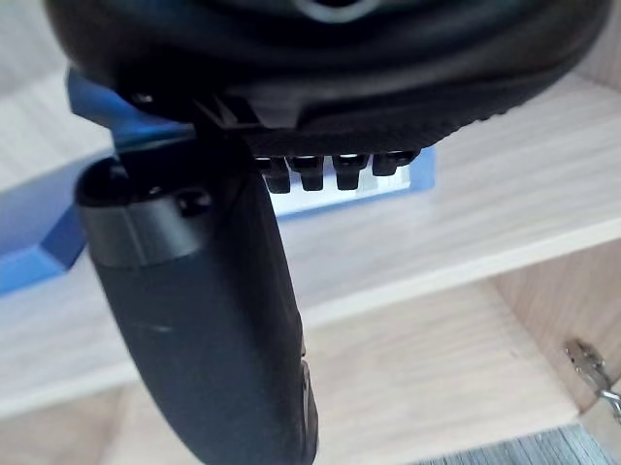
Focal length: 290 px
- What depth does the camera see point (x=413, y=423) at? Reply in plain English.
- Estimated at 378mm.
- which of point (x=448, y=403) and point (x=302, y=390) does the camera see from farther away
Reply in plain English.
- Point (x=448, y=403) is further.
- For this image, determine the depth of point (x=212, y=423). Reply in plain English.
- Somewhere near 64mm.
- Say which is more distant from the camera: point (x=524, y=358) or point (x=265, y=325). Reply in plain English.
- Point (x=524, y=358) sits farther back.
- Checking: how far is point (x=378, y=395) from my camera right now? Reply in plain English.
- 401mm, roughly.
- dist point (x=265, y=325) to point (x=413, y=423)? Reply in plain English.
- Straight line: 408mm.
